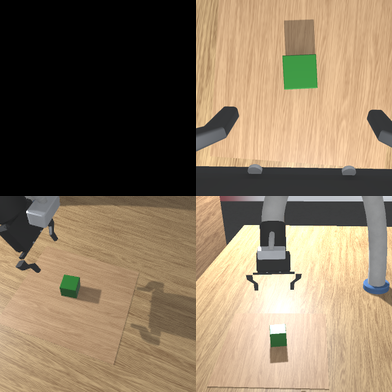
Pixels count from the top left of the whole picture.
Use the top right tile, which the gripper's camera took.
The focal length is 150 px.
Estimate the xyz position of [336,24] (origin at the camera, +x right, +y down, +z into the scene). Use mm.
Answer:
(68, -116, 234)

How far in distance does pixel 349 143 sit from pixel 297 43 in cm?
18.2

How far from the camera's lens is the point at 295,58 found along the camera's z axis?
0.197 meters

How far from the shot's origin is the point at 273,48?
24.2cm

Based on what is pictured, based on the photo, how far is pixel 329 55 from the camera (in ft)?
0.779

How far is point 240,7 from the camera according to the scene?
242mm

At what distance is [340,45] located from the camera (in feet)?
0.774

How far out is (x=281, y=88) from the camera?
0.803ft

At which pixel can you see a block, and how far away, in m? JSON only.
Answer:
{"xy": [299, 71], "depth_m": 0.198}

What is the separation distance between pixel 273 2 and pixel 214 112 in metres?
0.196

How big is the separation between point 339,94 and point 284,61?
0.346 ft

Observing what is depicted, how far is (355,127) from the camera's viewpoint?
24.1 cm

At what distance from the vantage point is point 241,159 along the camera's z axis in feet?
0.841

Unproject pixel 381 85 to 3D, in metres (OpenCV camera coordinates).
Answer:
(0.142, -0.020, 0.235)

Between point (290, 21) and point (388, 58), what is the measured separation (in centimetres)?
16.7
